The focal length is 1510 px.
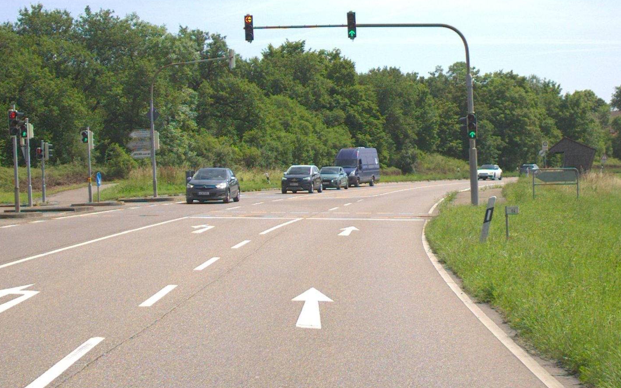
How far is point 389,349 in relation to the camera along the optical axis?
12.9m

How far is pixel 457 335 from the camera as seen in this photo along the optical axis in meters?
14.1

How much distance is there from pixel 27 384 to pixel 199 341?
283cm

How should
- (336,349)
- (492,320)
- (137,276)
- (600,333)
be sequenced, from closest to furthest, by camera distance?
(600,333)
(336,349)
(492,320)
(137,276)

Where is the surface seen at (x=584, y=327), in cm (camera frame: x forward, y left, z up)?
(1273, -231, -112)

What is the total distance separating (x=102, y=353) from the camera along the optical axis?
40.5 ft

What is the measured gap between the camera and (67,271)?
70.8ft

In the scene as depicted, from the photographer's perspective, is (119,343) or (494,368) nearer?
(494,368)

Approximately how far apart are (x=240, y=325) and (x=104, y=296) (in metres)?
3.49

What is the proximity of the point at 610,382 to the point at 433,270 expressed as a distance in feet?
40.9

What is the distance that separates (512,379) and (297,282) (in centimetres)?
919

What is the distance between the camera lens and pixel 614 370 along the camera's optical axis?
1046 centimetres

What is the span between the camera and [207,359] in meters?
12.1

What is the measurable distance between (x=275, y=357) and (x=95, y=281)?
26.5 feet

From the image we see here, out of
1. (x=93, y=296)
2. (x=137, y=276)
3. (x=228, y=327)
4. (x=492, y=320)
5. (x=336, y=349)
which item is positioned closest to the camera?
(x=336, y=349)

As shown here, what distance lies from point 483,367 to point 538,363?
1.98 ft

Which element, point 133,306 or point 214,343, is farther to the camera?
point 133,306

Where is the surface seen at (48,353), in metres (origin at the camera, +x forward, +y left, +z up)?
(12.24, 2.13, -1.29)

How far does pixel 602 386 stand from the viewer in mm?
10525

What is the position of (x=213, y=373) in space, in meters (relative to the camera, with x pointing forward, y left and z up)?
(11.15, 0.72, -1.32)

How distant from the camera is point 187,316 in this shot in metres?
15.5

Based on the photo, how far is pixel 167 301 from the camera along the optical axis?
56.1ft

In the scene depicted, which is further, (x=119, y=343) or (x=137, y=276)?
(x=137, y=276)
